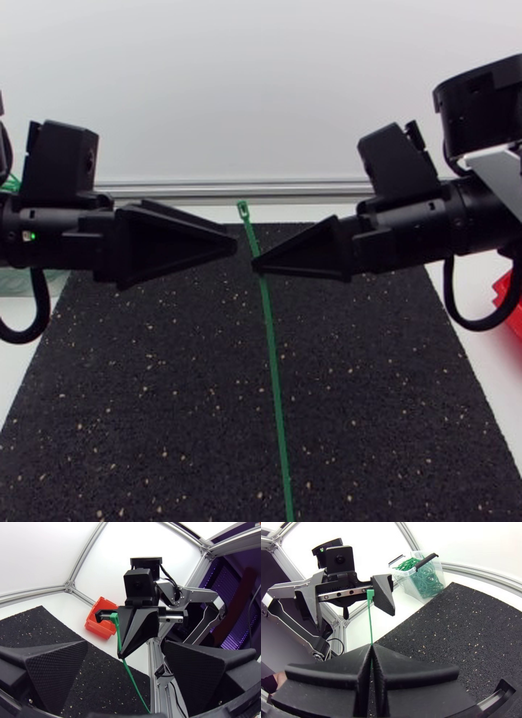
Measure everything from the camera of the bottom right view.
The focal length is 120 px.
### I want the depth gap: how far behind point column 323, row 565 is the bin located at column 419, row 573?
22.7 cm

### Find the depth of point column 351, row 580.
17.9 cm

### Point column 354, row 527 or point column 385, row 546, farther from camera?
point column 385, row 546

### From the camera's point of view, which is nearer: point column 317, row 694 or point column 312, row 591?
point column 317, row 694

